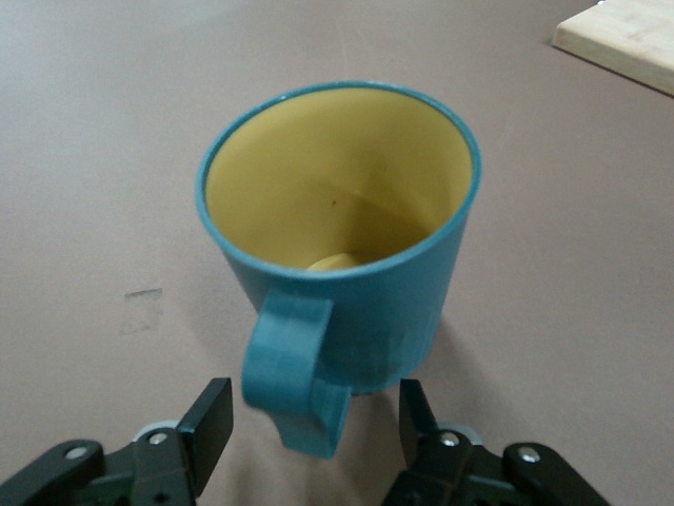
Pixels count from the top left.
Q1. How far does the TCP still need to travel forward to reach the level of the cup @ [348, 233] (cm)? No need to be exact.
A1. Approx. 4 centimetres

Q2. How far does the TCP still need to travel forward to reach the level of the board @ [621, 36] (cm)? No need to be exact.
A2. Approx. 15 centimetres

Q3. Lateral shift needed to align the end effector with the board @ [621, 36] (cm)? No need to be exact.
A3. Right by 22 centimetres

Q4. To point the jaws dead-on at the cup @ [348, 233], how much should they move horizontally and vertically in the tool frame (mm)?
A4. Right by 14 millimetres; up by 71 millimetres

